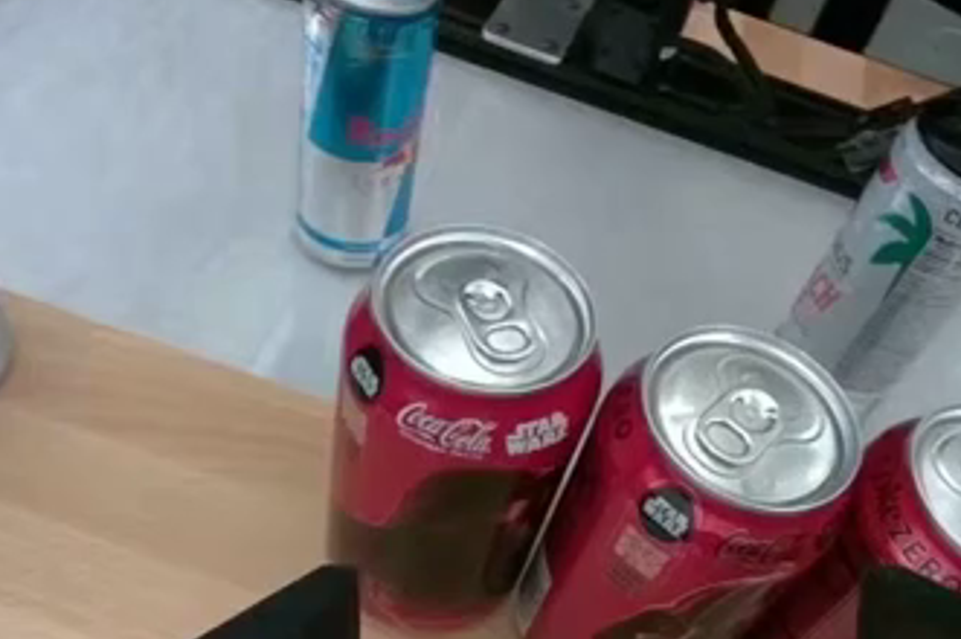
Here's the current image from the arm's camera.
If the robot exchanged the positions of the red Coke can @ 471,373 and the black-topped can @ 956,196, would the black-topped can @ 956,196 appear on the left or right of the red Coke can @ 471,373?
Left.
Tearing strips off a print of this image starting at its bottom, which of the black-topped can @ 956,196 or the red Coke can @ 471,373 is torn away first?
The red Coke can.
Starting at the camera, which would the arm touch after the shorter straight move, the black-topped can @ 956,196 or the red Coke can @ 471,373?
The red Coke can.
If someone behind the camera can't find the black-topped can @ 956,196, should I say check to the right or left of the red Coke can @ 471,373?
Right.
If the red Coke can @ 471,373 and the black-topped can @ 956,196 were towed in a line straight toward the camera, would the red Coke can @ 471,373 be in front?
Yes.
